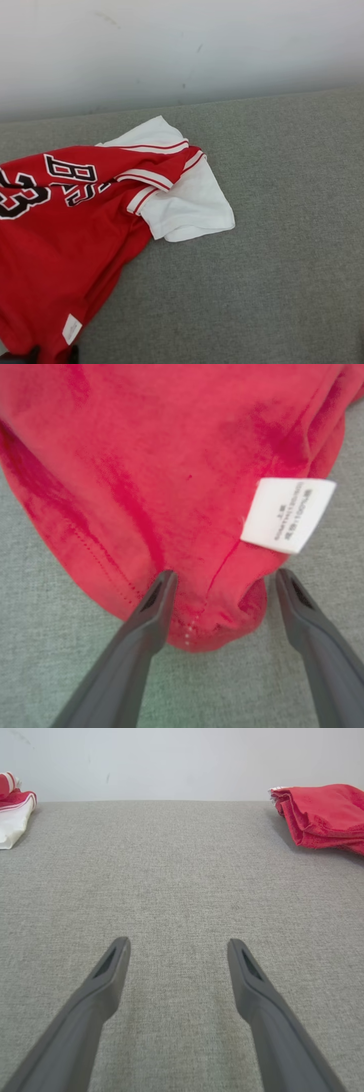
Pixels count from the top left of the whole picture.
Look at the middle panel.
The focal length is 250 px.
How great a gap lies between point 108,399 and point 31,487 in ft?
0.183

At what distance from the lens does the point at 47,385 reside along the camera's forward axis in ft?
0.400

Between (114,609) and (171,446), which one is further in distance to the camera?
(171,446)

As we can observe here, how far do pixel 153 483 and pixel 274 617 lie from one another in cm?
8.0

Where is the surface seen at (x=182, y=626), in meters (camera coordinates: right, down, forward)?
(0.000, 0.031, 0.098)

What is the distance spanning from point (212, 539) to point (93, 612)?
2.19 inches

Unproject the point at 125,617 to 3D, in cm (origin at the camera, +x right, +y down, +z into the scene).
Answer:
(-2.1, 2.7, 10.0)

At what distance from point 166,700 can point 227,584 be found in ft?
0.156

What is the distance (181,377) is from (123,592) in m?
0.110

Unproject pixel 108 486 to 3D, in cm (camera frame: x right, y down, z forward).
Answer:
(-3.2, -2.7, 11.6)

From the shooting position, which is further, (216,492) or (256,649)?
(216,492)

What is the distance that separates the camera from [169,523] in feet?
0.372

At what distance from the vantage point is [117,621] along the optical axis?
0.100 metres

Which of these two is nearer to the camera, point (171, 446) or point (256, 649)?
point (256, 649)

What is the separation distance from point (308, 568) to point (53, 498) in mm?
117

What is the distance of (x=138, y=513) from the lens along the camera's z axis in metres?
0.114

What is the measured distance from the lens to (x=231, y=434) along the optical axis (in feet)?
0.387

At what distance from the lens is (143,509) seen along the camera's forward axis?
11.5 cm

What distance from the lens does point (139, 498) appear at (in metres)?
0.116

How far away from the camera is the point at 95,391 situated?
0.414 feet

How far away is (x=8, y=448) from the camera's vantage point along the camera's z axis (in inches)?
4.88
